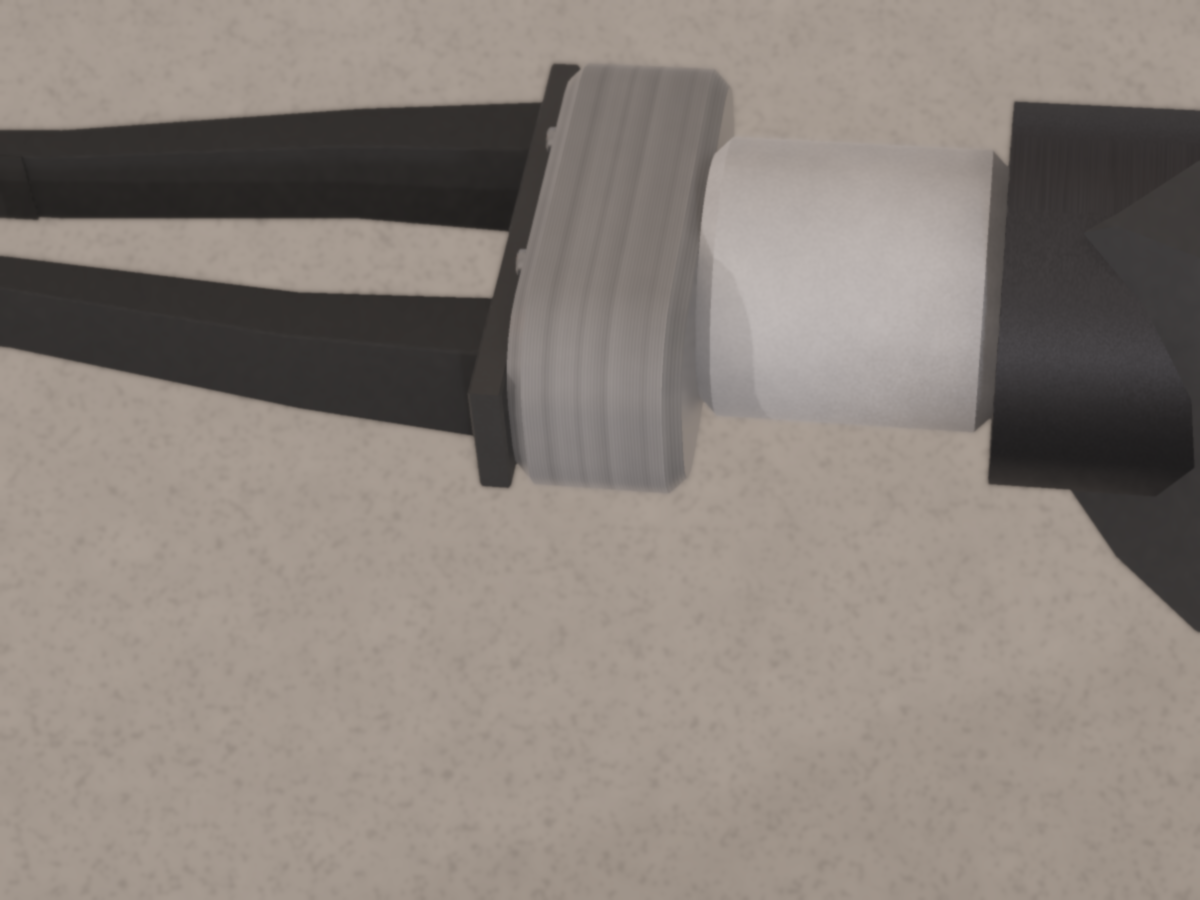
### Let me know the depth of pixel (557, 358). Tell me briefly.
I'd say 0.45 meters.

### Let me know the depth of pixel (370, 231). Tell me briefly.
I'd say 2.04 meters.

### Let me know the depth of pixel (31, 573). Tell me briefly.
I'd say 1.86 meters.

